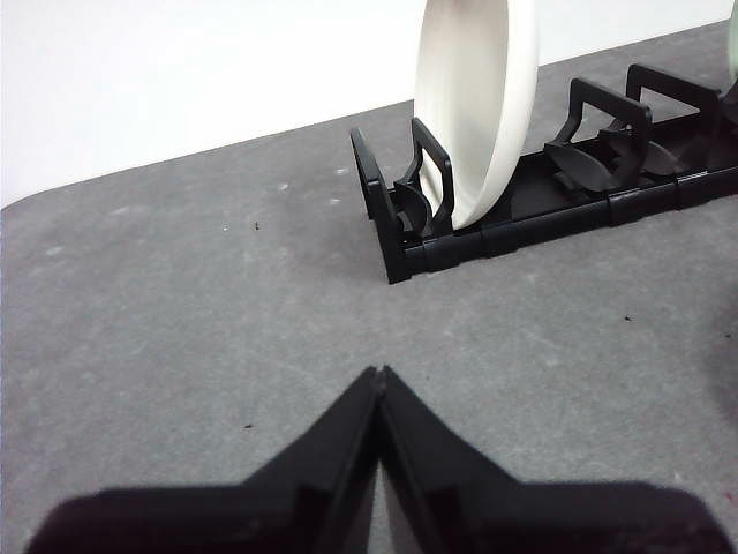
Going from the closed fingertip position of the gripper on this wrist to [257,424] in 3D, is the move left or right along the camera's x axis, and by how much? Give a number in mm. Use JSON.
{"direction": "left", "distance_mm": 66}

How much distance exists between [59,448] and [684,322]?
356 millimetres

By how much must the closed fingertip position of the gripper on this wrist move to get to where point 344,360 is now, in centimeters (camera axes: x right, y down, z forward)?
(-2.1, 2.0, 19.1)

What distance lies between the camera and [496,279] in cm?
35.2

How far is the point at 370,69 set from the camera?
702mm

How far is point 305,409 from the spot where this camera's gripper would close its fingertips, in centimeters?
17.6

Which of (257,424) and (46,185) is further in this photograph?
(46,185)

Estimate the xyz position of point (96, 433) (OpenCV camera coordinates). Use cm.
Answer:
(-16.2, 9.0, 30.4)

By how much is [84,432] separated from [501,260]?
28.4 centimetres

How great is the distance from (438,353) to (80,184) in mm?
614

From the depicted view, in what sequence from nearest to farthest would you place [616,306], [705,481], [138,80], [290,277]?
[705,481] → [616,306] → [290,277] → [138,80]

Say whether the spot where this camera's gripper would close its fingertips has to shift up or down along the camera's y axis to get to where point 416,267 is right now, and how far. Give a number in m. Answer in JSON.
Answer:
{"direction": "up", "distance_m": 0.037}

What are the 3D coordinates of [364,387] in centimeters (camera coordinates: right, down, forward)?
(-0.3, 2.4, 11.5)

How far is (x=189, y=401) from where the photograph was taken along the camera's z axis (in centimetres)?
31.1

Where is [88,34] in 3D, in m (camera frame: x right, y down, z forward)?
(-0.346, -0.292, 0.628)

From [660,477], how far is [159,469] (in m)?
0.238

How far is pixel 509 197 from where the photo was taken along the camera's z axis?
36.6 centimetres

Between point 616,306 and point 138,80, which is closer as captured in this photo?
point 616,306

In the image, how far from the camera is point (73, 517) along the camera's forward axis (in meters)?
0.054

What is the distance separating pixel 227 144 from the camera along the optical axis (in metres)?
0.722

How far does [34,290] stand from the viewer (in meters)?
0.470

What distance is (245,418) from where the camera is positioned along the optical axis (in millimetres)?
291

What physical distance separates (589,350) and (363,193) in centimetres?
25.0

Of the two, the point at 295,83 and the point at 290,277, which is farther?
the point at 295,83

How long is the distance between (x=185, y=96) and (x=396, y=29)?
28.7 centimetres

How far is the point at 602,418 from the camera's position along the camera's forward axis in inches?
9.74

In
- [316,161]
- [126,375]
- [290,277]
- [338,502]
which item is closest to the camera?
[338,502]
